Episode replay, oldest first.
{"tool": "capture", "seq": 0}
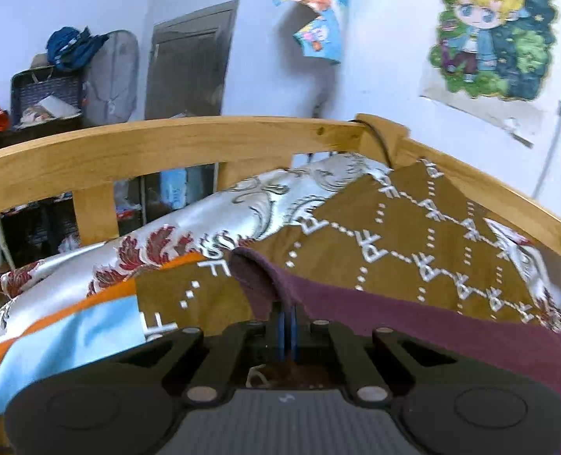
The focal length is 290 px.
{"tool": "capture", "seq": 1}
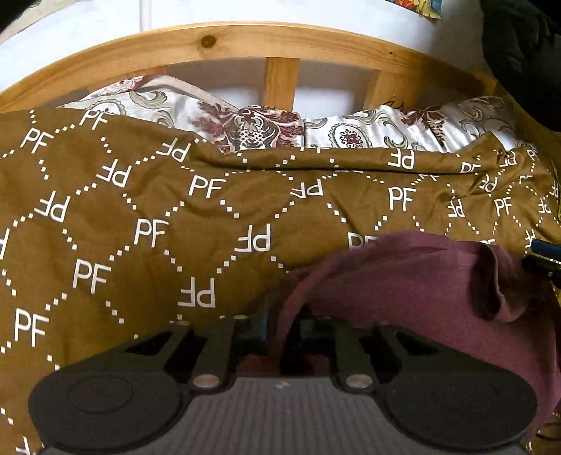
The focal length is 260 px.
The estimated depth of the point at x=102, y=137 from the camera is 202mm.
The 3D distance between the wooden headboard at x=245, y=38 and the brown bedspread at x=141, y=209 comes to 261mm.
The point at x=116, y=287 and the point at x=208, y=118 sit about 233mm from each other.
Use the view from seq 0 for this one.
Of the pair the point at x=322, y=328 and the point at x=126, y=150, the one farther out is the point at x=126, y=150.
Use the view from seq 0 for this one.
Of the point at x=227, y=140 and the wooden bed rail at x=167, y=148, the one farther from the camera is the point at x=227, y=140.
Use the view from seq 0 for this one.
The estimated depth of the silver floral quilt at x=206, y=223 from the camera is 284mm.
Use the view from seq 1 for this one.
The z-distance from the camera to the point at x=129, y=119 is 222mm.
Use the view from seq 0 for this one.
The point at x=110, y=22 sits 1094mm from the camera.
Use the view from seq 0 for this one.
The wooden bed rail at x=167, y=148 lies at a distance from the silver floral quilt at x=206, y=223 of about 89mm.
